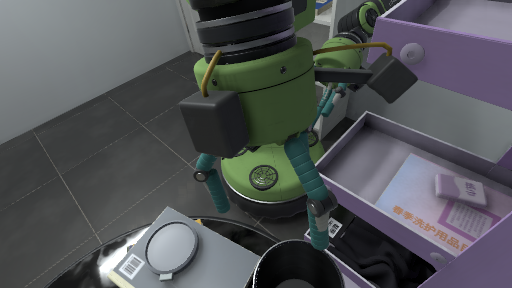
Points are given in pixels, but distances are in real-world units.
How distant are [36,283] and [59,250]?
15.3 cm

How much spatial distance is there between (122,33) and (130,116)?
30.56 inches

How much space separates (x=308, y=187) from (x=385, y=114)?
1.571 metres

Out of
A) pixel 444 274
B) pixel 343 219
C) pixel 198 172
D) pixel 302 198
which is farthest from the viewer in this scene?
pixel 302 198

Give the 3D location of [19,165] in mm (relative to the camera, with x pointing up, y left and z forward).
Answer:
(-148, 1630, 1747)

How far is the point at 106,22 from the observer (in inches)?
81.58

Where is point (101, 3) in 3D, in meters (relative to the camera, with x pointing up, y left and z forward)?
(1.104, 1.214, 1.991)

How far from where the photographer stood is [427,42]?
9.73 inches

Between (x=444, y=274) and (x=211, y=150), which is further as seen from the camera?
(x=444, y=274)

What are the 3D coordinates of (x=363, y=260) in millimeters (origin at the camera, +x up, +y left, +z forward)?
(-316, -292, 688)

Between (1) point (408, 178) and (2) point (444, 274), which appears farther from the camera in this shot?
(1) point (408, 178)

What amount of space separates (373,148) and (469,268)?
284 mm

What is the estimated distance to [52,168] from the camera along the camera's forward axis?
5.562 feet

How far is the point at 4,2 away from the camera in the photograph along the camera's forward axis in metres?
1.622

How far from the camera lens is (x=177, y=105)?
6.739ft

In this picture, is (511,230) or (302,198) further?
(302,198)

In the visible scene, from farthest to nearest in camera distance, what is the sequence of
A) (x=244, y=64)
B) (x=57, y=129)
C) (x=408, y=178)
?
(x=57, y=129) > (x=408, y=178) > (x=244, y=64)

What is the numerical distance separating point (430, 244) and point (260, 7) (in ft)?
1.472

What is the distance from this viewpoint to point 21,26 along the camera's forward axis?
5.663 ft

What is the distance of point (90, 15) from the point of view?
6.479 ft

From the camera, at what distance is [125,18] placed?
2159 millimetres

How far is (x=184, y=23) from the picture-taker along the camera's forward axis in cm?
249.0

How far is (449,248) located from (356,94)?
131.4 cm
